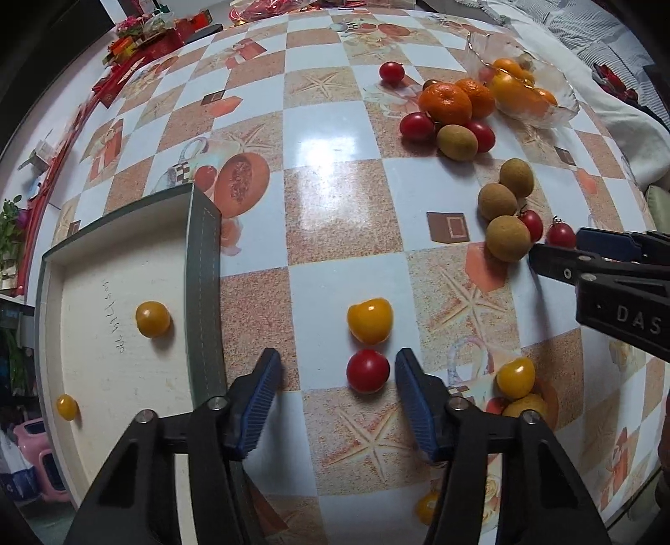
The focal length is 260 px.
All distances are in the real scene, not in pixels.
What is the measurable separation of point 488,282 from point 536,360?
0.194 feet

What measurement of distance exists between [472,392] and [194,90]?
14.32 inches

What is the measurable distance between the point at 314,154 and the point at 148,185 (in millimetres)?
142

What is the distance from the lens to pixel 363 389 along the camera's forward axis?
11.1cm

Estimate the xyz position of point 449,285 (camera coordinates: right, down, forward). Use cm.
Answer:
(6.0, 0.0, 13.0)

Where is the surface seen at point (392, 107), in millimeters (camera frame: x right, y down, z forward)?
(42, -138, 162)

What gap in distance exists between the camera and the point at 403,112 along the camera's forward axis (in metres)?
0.160

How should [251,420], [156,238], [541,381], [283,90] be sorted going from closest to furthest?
1. [251,420]
2. [541,381]
3. [156,238]
4. [283,90]

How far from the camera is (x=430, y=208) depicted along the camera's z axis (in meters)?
0.140

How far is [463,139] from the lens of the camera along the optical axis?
0.419ft

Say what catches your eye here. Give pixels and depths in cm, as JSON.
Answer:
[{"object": "shallow white tray", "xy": [201, 252], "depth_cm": 12.1}, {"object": "red cherry tomato", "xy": [367, 370], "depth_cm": 10.9}, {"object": "yellow tomato", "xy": [370, 321], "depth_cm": 11.1}, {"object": "bench", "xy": [335, 197], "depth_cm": 14.5}]

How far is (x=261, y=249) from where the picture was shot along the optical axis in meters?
0.141

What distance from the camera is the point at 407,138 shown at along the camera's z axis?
15.3 cm

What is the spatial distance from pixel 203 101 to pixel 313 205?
18.4 centimetres

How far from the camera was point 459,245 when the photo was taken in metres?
0.135

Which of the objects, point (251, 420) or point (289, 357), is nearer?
point (251, 420)

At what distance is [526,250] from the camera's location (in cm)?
11.2

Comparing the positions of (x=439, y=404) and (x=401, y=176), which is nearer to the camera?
(x=439, y=404)
